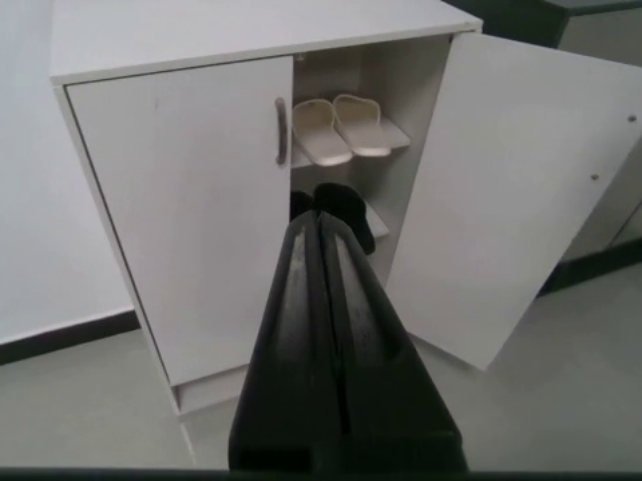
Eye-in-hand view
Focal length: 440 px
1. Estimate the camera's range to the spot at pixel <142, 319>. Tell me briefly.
Depth: 58.0 cm.
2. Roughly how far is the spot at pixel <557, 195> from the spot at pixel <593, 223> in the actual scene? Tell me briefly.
Looks like 48.7 cm.
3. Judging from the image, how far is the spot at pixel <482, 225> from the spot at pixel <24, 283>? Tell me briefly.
approx 79.2 cm
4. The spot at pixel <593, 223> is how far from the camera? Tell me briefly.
Roughly 96.5 cm.
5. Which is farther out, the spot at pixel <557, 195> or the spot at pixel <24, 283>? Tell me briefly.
Looks like the spot at pixel <24, 283>.
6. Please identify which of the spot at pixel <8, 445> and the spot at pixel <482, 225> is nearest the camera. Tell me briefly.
The nearer one is the spot at pixel <482, 225>.
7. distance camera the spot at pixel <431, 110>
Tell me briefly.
About 60.2 cm from the camera.
